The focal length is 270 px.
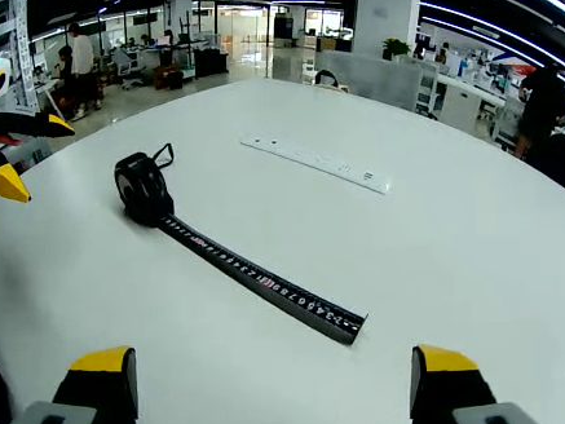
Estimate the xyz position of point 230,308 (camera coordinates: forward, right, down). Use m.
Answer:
(0.250, -0.050, 0.093)

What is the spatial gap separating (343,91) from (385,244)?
83.7cm

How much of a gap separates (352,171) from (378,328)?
297 mm

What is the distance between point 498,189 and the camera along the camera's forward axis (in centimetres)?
47.9

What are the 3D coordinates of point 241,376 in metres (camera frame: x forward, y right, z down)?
(0.197, -0.034, 0.137)

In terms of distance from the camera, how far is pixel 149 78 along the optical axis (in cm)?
423.4

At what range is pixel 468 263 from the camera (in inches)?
12.07

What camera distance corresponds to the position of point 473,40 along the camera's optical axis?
13.324 ft

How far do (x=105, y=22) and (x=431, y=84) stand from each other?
6317 mm

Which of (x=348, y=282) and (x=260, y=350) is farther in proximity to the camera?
(x=348, y=282)

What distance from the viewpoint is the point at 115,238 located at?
31.4 centimetres

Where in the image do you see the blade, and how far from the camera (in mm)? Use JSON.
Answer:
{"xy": [257, 278], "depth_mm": 269}

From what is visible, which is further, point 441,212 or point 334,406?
point 441,212

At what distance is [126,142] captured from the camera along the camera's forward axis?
55.4cm

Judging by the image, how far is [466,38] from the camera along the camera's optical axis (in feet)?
13.593

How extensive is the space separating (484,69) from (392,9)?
2.018 meters

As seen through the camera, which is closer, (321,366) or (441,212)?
(321,366)

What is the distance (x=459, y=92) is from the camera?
91.57 inches
